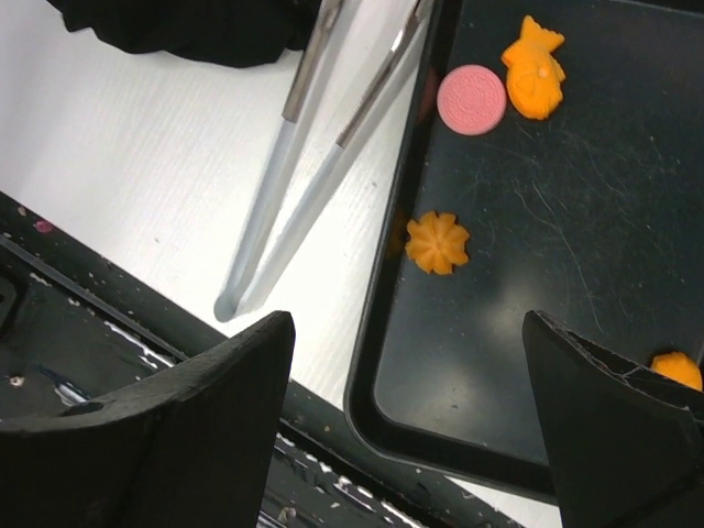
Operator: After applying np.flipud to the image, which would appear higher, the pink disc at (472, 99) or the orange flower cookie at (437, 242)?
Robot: the orange flower cookie
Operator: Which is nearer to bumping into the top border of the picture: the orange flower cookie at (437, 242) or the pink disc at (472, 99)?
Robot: the pink disc
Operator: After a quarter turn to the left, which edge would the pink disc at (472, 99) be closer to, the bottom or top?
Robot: top
